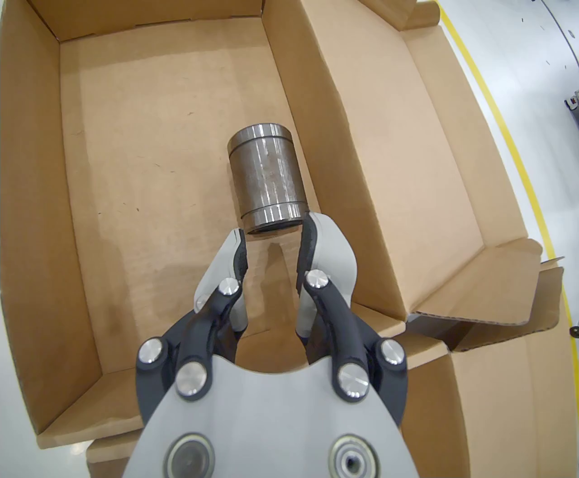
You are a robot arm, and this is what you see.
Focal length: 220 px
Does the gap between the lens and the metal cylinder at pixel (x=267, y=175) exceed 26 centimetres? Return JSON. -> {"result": false}
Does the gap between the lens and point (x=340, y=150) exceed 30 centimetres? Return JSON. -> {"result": false}
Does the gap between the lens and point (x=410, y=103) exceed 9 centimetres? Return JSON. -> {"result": true}
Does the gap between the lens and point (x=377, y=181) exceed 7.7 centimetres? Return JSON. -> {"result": true}
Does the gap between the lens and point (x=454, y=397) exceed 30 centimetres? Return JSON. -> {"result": false}
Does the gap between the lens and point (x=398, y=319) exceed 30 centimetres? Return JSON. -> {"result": false}
